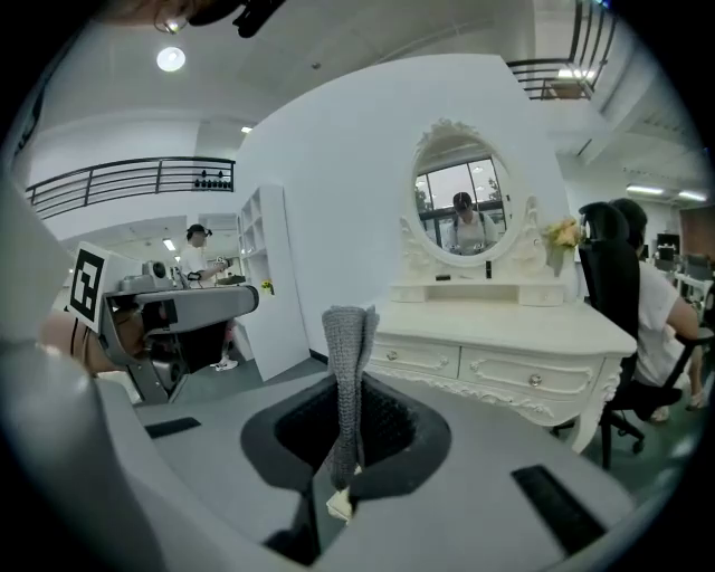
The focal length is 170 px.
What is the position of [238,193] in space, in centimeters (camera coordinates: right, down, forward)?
(-213.2, -174.3, 251.7)

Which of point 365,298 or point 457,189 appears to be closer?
point 457,189

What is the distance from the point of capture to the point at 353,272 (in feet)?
3.676

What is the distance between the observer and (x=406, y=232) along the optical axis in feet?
2.677

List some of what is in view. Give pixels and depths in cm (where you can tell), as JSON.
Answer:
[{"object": "cloth", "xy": [348, 359], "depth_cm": 9.9}, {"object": "black chair", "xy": [609, 280]}, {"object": "oval mirror", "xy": [464, 207]}]

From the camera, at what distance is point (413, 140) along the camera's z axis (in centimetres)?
67.2

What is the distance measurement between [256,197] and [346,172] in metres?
1.069

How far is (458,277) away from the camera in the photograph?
68.7 cm

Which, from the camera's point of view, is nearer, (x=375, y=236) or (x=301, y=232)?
(x=375, y=236)

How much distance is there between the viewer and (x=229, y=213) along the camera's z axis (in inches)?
98.65

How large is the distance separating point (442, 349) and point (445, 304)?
274mm

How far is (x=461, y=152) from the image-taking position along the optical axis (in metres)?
0.581

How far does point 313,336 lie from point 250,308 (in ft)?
5.295

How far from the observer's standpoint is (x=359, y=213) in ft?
3.256

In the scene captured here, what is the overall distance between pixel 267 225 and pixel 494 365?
1778mm

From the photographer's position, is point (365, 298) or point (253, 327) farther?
point (253, 327)

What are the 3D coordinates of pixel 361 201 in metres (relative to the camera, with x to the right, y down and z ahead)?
(0.043, -0.529, 0.964)

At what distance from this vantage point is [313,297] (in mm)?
1492
